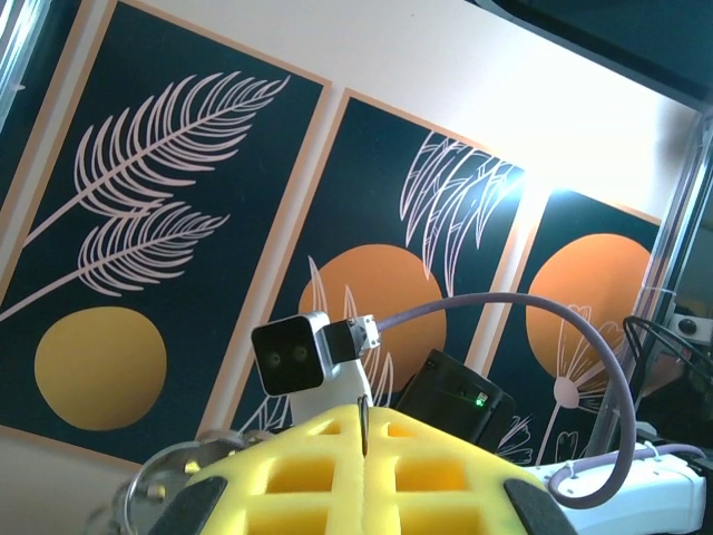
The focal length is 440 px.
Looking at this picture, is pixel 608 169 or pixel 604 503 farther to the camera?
pixel 608 169

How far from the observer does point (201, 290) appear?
0.64 metres

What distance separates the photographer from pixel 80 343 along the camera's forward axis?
24.24 inches

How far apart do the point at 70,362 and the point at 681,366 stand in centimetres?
89.6

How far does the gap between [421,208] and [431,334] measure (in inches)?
7.64

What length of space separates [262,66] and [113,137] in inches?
9.21

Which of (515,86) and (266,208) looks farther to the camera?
(515,86)

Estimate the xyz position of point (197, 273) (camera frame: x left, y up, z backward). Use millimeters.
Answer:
(226, -5, -634)

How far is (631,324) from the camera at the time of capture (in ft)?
2.11

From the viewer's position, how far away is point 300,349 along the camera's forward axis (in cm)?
25.1

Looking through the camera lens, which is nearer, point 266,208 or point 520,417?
point 266,208

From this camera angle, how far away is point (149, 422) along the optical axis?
24.81 inches

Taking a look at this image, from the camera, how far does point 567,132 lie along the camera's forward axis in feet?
2.30

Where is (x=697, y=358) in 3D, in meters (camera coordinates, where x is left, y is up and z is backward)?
(-0.497, -0.128, -0.630)

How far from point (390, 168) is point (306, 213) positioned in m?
0.14

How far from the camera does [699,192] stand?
693 mm

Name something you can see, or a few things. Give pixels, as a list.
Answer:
- keyring [364,415]

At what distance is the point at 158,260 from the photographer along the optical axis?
2.056 ft
